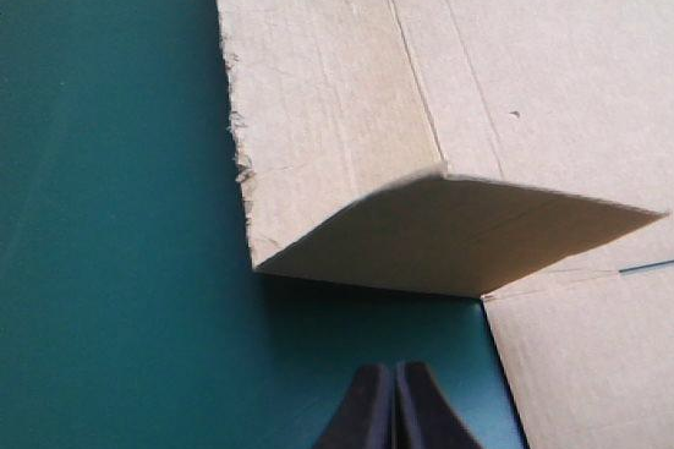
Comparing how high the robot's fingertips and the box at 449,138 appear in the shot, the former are lower.
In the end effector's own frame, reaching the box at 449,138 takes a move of 0.030 meters to the right, 0.019 meters up and 0.189 meters forward.
